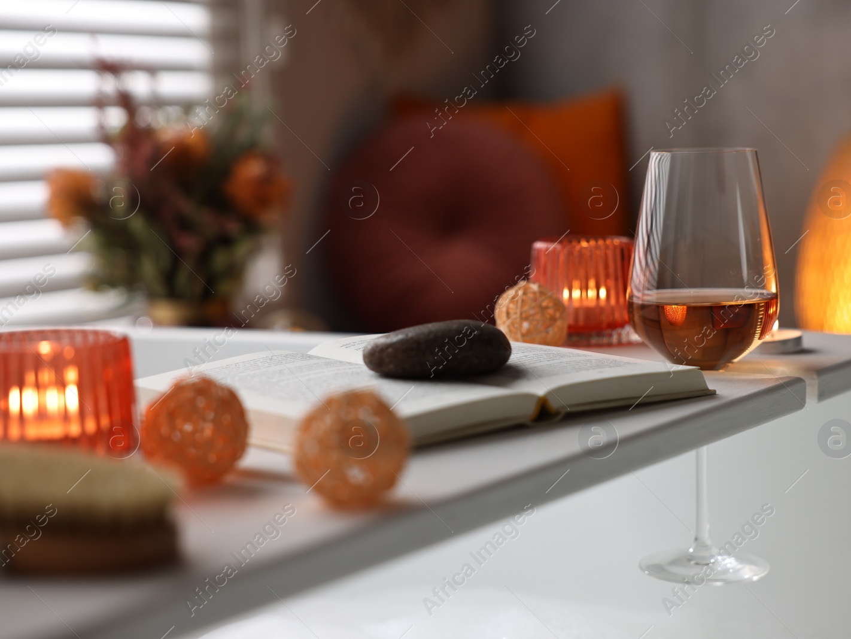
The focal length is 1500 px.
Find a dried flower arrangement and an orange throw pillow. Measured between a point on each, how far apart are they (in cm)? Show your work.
Dried flower arrangement: at (175, 207), depth ≈ 166.1 cm
Orange throw pillow: at (560, 148), depth ≈ 209.4 cm
Gap in the image plane ≈ 46.4 cm
Depth gap = 209.4 − 166.1 = 43.3 cm
Total distance = √(gap in the image plane² + depth gap²) = √(46.4² + 43.3²) = 63.5 cm
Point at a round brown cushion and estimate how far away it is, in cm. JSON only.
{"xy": [435, 221], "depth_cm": 200.6}
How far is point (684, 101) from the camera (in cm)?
219.5
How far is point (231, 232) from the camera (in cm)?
169.8
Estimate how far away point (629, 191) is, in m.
2.239
